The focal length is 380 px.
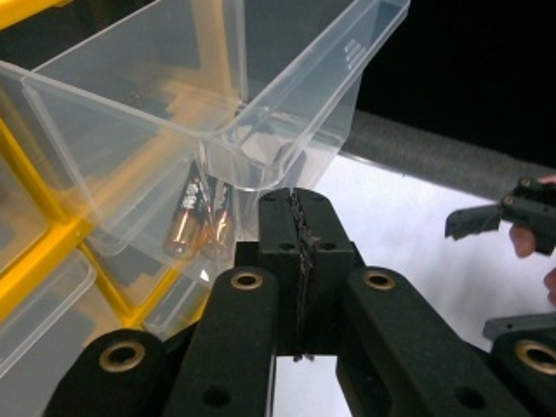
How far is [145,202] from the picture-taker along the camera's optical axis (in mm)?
123

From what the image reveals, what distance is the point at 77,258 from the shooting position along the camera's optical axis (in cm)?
17.4

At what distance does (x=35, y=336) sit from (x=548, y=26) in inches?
46.86

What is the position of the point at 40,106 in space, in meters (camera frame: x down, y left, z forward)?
(-0.030, 0.071, 0.107)

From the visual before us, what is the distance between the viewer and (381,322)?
2.52 inches

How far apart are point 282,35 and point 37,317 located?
0.17 m

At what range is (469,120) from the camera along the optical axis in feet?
4.00

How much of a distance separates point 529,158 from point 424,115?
344mm

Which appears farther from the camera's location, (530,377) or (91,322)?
(91,322)

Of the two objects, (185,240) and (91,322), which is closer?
(185,240)

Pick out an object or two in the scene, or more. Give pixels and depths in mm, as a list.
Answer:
- drawer (235, 79): 206 mm

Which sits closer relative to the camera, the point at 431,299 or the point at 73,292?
the point at 73,292

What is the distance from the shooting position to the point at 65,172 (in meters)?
0.13

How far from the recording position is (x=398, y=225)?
43.6 cm

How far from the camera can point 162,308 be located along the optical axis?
0.848ft

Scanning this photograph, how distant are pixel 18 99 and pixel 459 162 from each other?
1.39 metres

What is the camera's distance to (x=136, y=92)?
0.15 metres

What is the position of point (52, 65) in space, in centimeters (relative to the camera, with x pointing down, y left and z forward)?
(-4.3, 6.8, 10.9)
